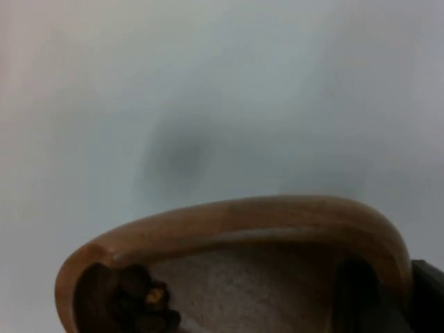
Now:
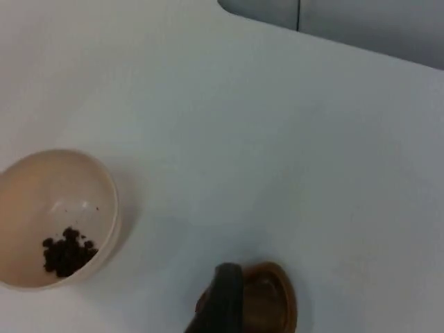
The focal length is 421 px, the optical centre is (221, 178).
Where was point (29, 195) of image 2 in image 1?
out of view
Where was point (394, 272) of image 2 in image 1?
out of view
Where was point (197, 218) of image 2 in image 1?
[114, 95]
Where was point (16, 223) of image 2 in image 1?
out of view
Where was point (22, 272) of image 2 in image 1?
out of view
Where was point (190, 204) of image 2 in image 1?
[95, 64]
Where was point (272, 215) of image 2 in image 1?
[279, 79]
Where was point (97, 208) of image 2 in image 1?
out of view
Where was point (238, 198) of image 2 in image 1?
[201, 42]
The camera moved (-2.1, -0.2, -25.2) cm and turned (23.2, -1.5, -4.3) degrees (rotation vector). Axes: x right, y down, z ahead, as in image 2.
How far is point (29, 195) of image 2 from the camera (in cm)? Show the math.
Same point in image 1: out of view, so can't triangulate
Depth ~ 46.5 cm
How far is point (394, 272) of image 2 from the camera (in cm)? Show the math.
Same point in image 1: out of view, so can't triangulate
Depth ~ 41.7 cm
